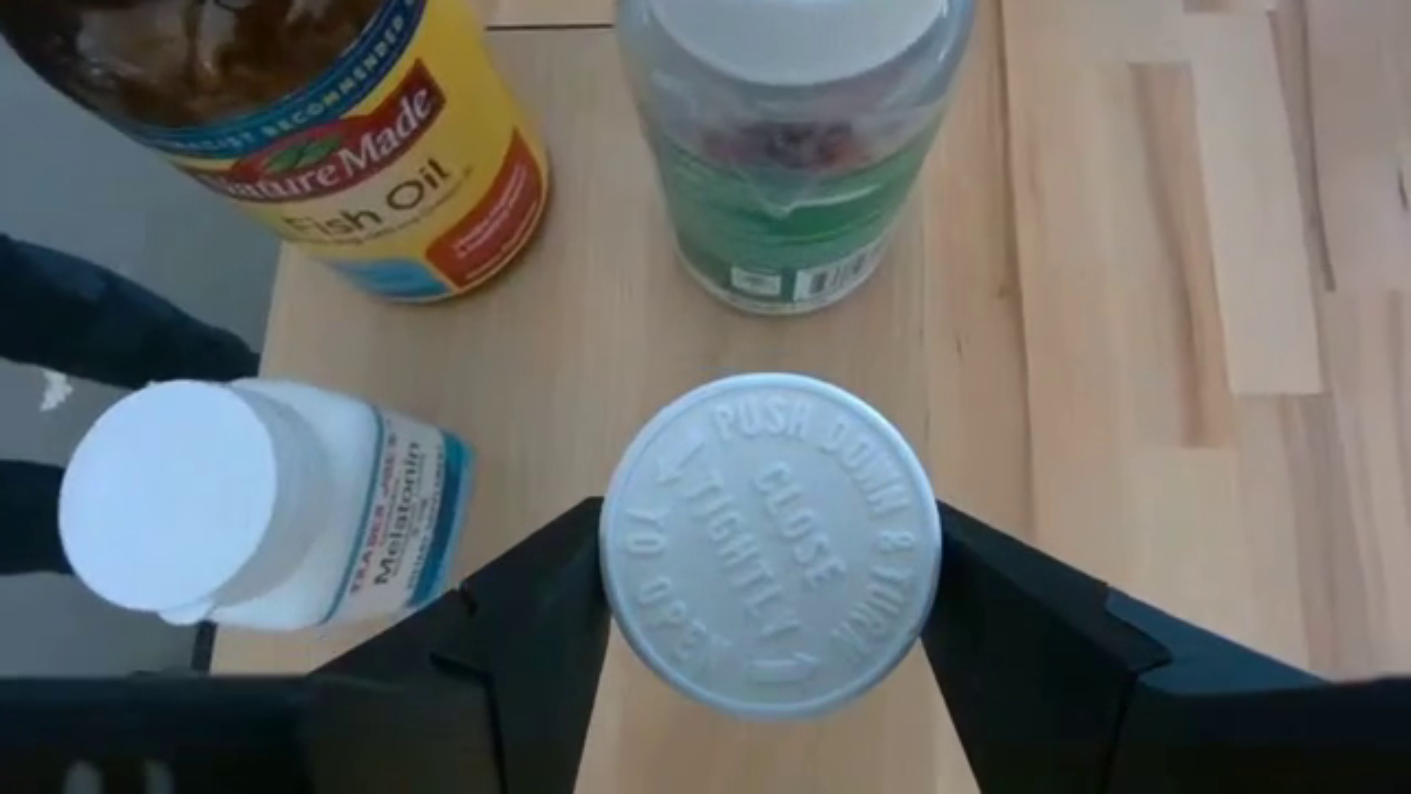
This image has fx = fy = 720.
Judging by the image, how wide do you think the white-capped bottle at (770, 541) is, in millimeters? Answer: 41 millimeters
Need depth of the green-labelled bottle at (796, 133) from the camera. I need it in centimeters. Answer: 11.5 centimeters
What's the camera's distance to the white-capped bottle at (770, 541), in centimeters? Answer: 8.5 centimeters
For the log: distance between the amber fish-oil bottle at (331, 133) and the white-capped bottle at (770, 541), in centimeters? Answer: 11.0 centimeters
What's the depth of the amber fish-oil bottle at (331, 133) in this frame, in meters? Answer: 0.129 meters
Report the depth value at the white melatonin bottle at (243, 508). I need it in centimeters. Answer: 11.8 centimeters
